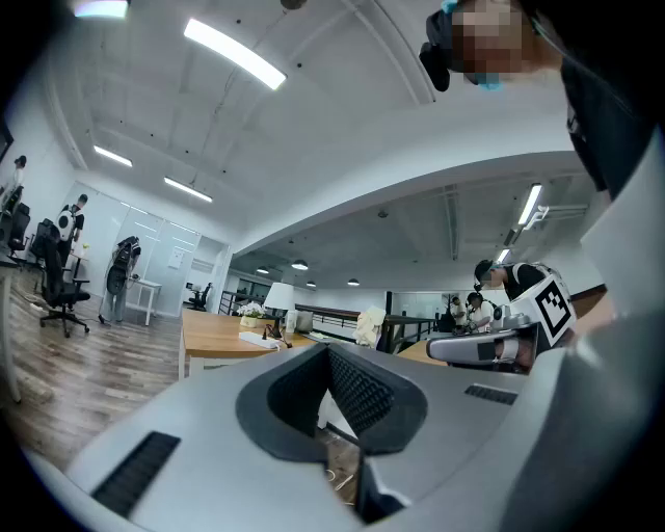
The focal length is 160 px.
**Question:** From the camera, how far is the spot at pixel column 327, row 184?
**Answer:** Roughly 2.1 m.

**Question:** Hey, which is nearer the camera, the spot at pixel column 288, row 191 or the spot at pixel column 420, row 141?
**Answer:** The spot at pixel column 420, row 141.

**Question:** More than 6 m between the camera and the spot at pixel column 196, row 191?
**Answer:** No.

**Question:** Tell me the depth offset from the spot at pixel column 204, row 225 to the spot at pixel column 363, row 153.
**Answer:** Roughly -1.9 m.

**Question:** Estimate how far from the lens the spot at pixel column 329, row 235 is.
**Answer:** Roughly 4.7 m.

